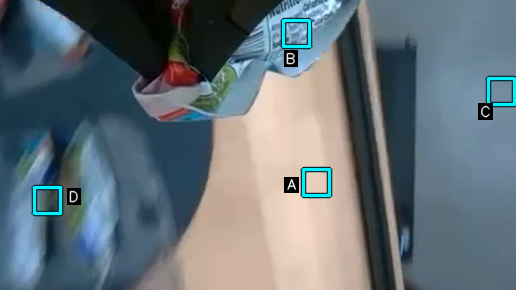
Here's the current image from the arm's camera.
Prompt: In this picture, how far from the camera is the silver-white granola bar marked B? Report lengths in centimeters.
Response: 12.1 cm

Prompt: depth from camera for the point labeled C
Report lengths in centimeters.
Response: 144.5 cm

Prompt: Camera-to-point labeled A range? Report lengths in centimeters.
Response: 39.6 cm

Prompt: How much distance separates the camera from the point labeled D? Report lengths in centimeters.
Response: 34.7 cm

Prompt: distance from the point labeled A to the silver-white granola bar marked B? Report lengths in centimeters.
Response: 28.8 cm

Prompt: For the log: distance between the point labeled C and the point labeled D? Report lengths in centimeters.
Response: 152.6 cm

